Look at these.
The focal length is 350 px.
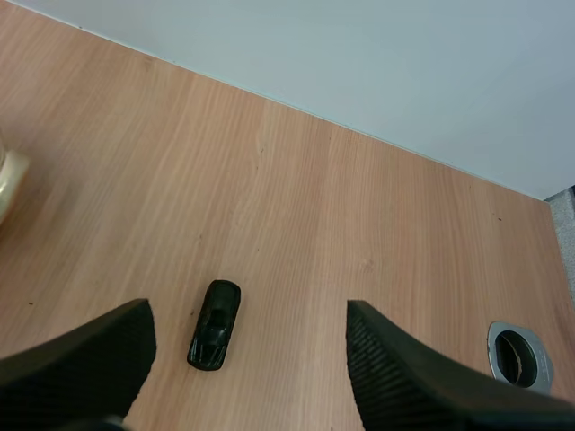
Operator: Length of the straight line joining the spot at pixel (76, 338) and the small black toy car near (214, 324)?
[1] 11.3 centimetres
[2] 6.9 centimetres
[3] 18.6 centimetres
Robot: [3]
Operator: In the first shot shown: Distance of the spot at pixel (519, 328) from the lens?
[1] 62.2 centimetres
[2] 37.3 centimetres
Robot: [2]
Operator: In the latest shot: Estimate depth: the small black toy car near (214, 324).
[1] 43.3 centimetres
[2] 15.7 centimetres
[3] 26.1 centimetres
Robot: [3]
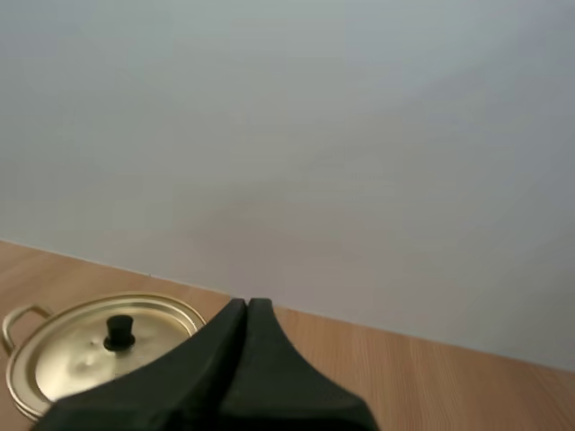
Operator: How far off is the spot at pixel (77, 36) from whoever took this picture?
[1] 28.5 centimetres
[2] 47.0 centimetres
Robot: [2]
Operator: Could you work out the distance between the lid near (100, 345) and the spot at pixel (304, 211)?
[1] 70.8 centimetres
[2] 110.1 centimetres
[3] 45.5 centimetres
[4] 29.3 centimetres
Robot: [4]
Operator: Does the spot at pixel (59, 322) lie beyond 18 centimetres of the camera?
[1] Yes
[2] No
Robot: [1]
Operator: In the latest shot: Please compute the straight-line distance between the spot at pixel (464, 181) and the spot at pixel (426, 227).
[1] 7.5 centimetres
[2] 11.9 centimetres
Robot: [1]
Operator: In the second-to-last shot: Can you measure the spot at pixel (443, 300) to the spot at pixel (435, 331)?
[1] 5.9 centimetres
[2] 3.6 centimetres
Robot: [2]
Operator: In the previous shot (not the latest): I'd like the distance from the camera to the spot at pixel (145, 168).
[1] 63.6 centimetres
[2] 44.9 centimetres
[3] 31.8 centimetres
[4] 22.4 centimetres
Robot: [3]
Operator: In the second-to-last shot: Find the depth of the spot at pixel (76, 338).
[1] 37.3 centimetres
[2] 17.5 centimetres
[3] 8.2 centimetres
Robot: [3]
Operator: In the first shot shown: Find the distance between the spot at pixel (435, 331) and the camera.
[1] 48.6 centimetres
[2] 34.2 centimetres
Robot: [2]
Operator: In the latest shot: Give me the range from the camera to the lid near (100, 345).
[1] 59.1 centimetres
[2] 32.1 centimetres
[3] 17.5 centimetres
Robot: [2]
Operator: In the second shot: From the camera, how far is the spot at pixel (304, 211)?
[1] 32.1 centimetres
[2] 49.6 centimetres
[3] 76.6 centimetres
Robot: [2]
